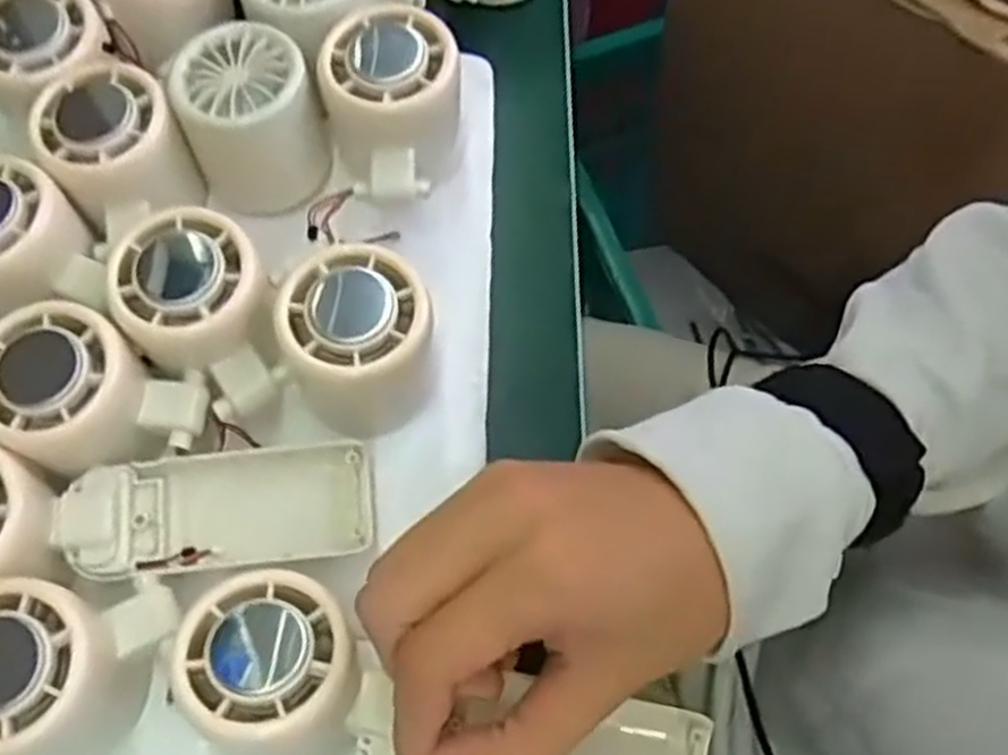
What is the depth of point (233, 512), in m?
0.318
